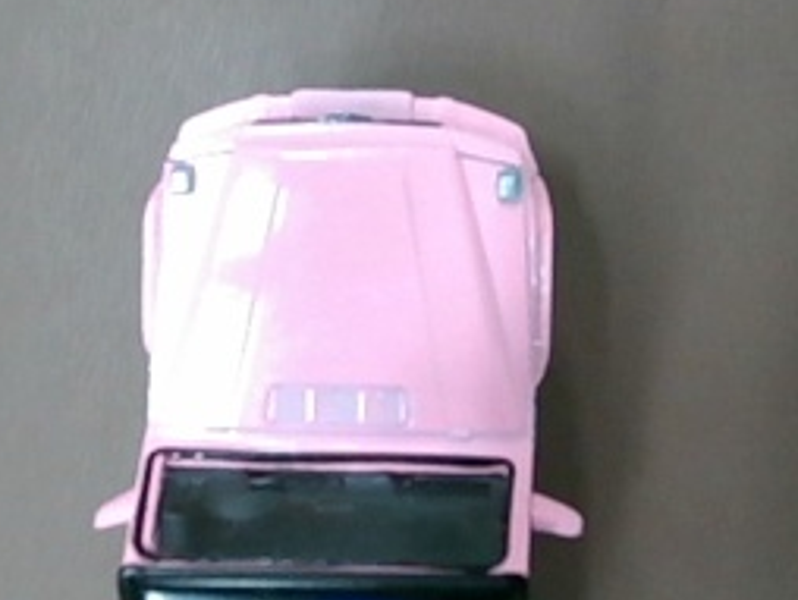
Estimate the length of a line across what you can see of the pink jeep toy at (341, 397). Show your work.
Real span ~ 5.6 cm
Edges: (338, 566), (349, 92)
Span in the image = sqrt((349 - 338)**2 + (566 - 92)**2) = 474 px
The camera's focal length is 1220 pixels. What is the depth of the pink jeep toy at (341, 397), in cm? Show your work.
Depth = focal length * real span / span in the image = 1220 * 5.6 / 474 = 14.4 cm
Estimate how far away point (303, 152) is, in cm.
14.5
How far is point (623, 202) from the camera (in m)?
0.188
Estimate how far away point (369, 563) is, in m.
0.128
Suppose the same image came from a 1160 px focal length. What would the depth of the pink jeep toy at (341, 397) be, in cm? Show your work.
Depth = focal length * real span / span in the image = 1160 * 5.6 / 474 = 13.7 cm
